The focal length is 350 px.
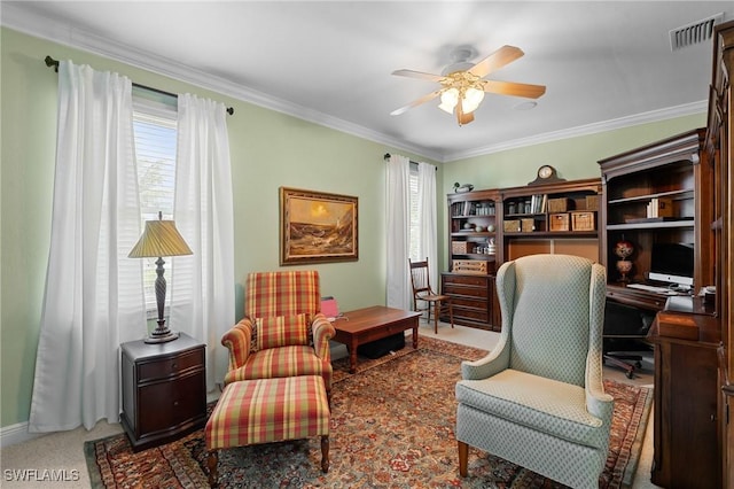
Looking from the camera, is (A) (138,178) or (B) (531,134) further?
(B) (531,134)

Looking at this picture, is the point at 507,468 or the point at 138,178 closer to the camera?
the point at 507,468

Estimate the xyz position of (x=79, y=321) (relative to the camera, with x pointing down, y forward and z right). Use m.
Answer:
(0.51, 2.28, -1.89)

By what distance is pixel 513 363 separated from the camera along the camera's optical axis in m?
2.14

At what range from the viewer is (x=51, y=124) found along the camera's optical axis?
2.27m

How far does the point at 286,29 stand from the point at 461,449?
2.78m

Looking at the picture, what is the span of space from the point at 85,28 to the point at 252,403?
264cm

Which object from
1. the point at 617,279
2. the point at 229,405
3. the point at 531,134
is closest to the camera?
the point at 229,405

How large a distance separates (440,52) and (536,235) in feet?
10.2

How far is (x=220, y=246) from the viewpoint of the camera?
9.68 feet

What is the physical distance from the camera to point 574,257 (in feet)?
6.75

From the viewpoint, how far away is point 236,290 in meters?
3.18

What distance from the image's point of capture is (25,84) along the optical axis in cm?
219

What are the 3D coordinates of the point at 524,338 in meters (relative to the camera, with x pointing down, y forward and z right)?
(0.57, 2.11, 0.96)

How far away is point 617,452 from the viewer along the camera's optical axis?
204cm

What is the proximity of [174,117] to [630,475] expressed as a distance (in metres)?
3.83

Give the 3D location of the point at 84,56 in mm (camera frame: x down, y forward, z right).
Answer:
(-1292, 2383, -1948)

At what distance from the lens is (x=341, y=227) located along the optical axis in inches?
159

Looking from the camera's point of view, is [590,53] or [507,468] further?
[590,53]

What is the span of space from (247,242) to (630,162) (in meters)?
3.88

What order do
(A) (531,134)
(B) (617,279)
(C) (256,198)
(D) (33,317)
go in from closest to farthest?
1. (D) (33,317)
2. (C) (256,198)
3. (B) (617,279)
4. (A) (531,134)

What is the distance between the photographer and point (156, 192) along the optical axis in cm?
271

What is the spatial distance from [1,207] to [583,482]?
3483mm
